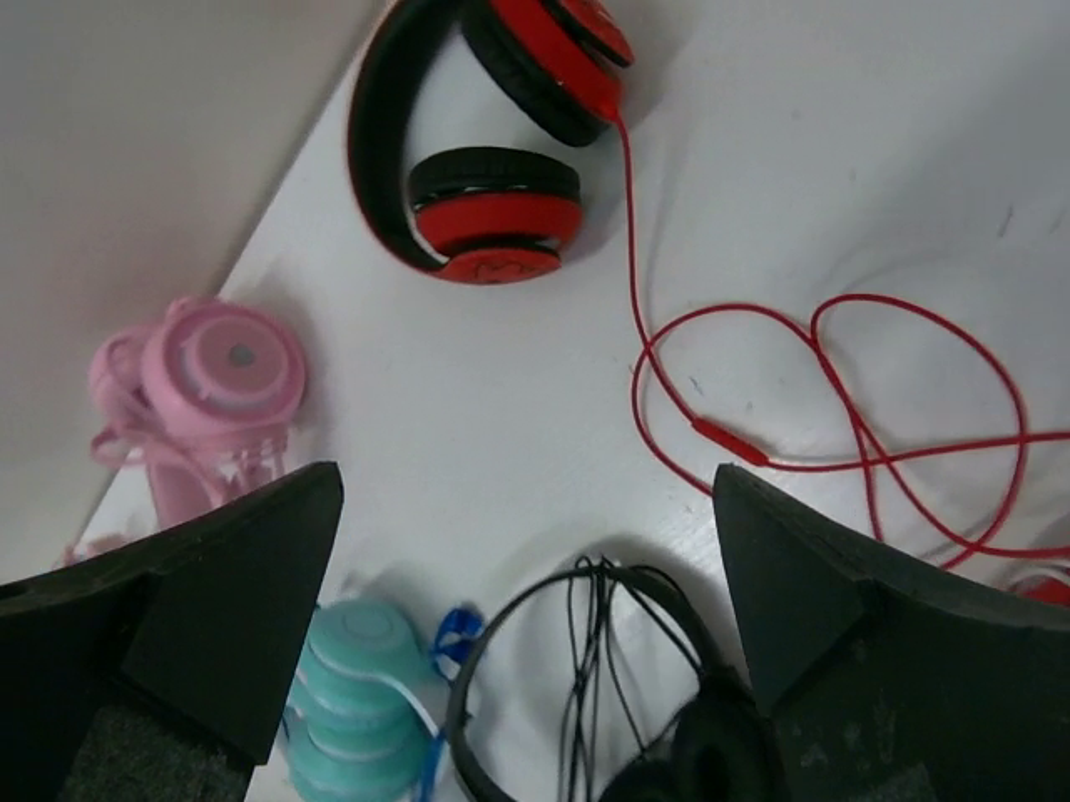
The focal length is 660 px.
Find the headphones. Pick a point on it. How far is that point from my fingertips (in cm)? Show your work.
Where the fingertips would meet: at (523, 480), depth ~ 14.9 cm
Headphones: at (198, 388), depth ~ 42.2 cm
Forward = object depth - fingertip depth = 42.2 - 14.9 = 27.3 cm
Right of the fingertips ~ -22.2 cm
Down from the fingertips ~ -2.4 cm
Distance = sqrt(forward**2 + right**2 + down**2) = sqrt(27.3**2 + (-22.2)**2 + (-2.4)**2) = 35.3 cm
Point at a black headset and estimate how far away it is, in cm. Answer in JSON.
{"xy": [723, 756], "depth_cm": 30.5}
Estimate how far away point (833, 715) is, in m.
0.087
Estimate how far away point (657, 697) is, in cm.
36.6
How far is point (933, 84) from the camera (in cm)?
28.0
